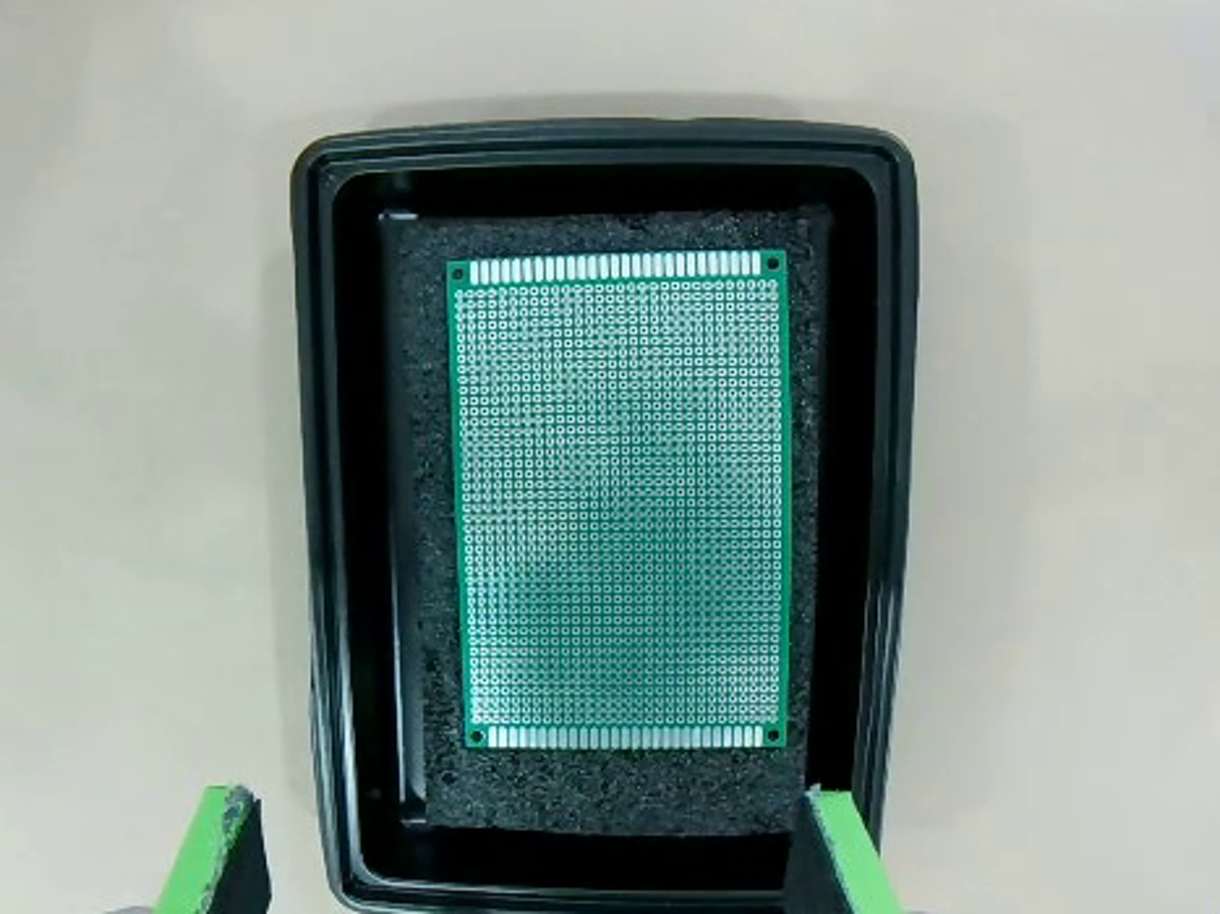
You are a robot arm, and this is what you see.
- To grasp the green PCB, what opening width is needed?
- about 7.8cm
- How far is the black tray at (335, 518) away from the green PCB at (617, 500)?
- about 6.5cm
- What is the real-world size of the green PCB at its longest?
- about 11.8cm
- Give me the depth of the black tray.
- about 21.4cm
